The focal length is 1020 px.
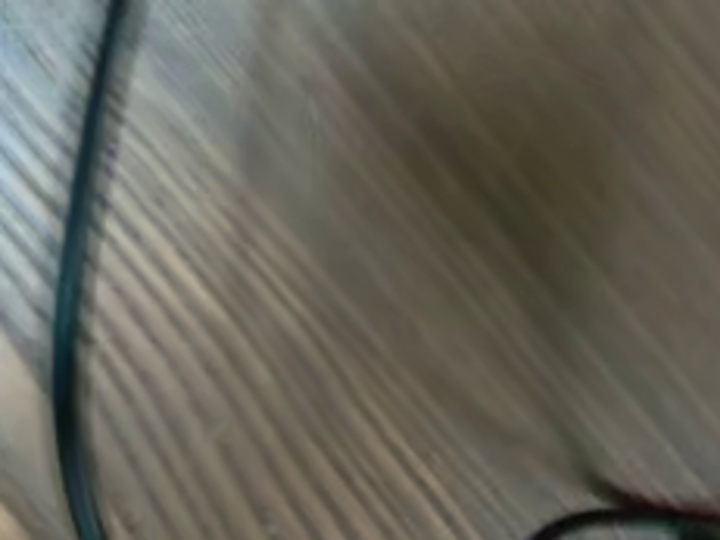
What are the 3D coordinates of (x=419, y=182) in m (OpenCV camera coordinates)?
(0.010, -0.016, 0.184)

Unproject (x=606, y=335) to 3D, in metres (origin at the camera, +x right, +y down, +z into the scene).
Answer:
(0.044, 0.012, 0.193)

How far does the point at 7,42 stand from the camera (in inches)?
6.90

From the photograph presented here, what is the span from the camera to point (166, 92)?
179 mm

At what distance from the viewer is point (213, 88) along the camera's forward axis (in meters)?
0.179

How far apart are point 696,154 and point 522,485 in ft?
0.228

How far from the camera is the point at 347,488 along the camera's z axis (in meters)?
0.203

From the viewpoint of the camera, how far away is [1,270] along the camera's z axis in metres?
0.189

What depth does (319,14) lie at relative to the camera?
6.88 inches

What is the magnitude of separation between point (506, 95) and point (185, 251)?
0.211 ft

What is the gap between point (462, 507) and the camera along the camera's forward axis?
0.670 ft

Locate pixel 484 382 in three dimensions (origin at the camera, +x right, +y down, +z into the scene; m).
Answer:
(0.022, 0.021, 0.196)

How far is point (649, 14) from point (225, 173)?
7.7 cm

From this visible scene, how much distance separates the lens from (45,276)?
0.190 metres

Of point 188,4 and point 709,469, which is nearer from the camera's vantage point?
point 188,4

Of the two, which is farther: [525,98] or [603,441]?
[603,441]

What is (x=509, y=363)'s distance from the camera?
0.195 meters

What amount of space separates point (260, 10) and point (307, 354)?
0.212 feet

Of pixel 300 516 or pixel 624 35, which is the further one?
pixel 300 516

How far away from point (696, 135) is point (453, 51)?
4.4 cm
